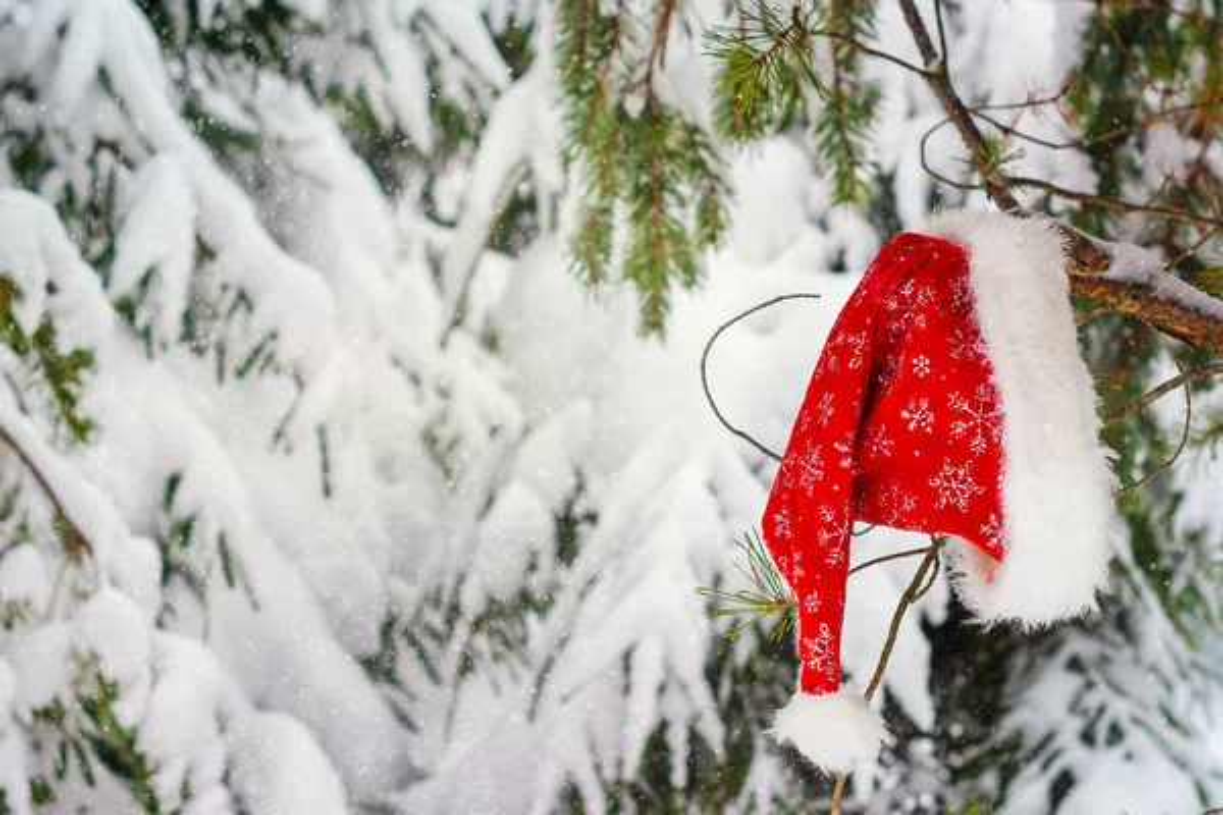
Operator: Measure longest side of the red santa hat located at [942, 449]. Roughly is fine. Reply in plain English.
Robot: The estimate for the length of the red santa hat located at [942, 449] is 387 mm.
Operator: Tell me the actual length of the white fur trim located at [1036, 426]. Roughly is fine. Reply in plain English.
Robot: Based on the photo, the length of the white fur trim located at [1036, 426] is estimated at 255 mm.
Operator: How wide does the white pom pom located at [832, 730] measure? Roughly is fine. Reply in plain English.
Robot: Edge to edge, the white pom pom located at [832, 730] spans 76 mm.
